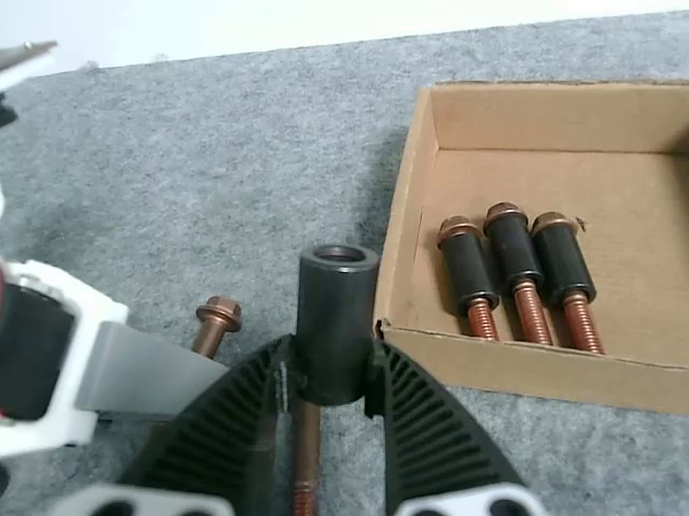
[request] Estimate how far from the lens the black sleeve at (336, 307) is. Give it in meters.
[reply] 0.115m
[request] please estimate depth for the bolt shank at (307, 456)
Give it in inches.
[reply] 6.7in
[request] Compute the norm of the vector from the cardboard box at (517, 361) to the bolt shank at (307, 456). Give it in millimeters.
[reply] 79mm
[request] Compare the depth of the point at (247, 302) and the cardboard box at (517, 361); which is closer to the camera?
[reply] The cardboard box at (517, 361)
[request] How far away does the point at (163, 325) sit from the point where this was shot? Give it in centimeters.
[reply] 22.3cm
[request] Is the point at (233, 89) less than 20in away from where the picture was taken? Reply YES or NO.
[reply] YES
